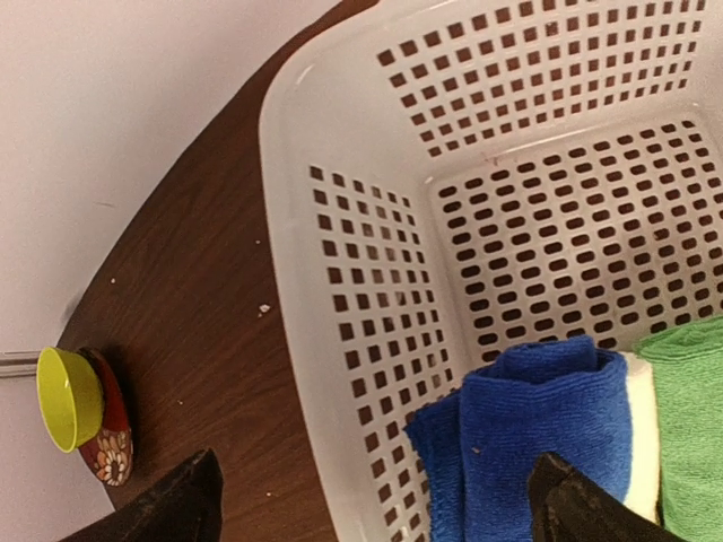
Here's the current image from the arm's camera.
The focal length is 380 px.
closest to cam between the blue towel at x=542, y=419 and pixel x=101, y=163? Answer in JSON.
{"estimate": "blue towel at x=542, y=419"}

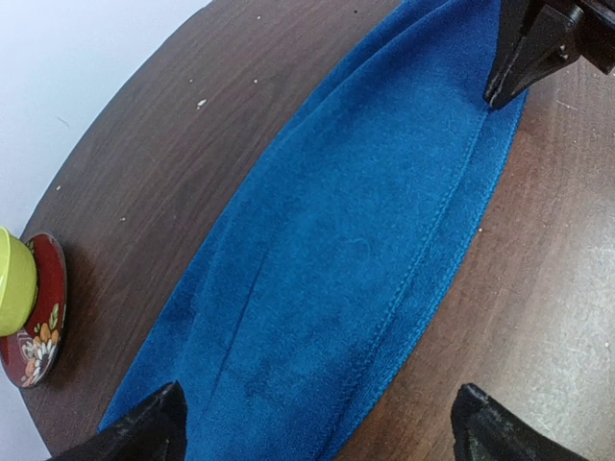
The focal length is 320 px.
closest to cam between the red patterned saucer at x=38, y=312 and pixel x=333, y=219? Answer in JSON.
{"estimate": "pixel x=333, y=219"}

